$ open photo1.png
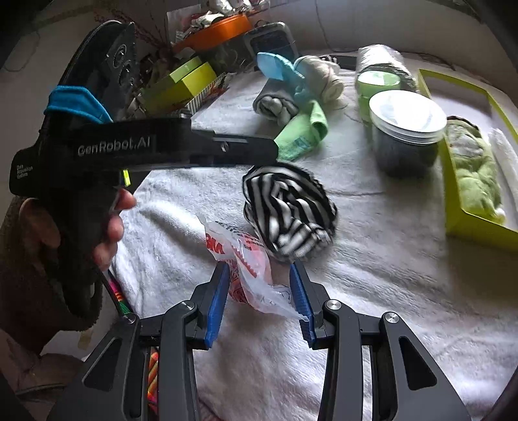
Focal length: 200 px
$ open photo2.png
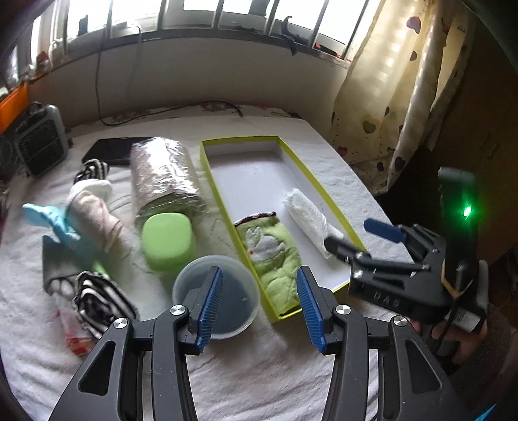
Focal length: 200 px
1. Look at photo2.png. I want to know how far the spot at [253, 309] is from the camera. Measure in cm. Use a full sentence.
The distance between the lens and the spot at [253, 309] is 14.7 cm.
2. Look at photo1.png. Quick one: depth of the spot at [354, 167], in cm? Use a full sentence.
The depth of the spot at [354, 167] is 17.2 cm.
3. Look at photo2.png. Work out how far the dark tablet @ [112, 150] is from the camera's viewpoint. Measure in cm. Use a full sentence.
The camera is separated from the dark tablet @ [112, 150] by 27.9 cm.
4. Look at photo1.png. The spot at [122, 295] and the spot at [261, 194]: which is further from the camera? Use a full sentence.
From the camera's viewpoint, the farther of the spot at [122, 295] and the spot at [261, 194] is the spot at [122, 295].
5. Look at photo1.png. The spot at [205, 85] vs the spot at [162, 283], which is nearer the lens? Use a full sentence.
Measured from the camera, the closer of the spot at [205, 85] and the spot at [162, 283] is the spot at [162, 283].
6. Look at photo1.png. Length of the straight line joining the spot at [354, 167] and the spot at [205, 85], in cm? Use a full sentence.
distance from the spot at [354, 167] to the spot at [205, 85] is roughly 56.4 cm
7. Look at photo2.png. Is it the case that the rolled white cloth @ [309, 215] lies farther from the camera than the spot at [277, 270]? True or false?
True.
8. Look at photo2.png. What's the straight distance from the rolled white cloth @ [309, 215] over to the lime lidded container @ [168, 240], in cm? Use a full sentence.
In the real scene, the rolled white cloth @ [309, 215] and the lime lidded container @ [168, 240] are separated by 17.5 cm, point to point.
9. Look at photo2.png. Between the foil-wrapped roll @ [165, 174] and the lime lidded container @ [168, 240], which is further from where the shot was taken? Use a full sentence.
Between the lime lidded container @ [168, 240] and the foil-wrapped roll @ [165, 174], the more distant from the lens is the foil-wrapped roll.
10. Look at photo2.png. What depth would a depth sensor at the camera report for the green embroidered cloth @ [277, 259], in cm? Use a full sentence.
By my estimate, the green embroidered cloth @ [277, 259] is 19.8 cm from the camera.
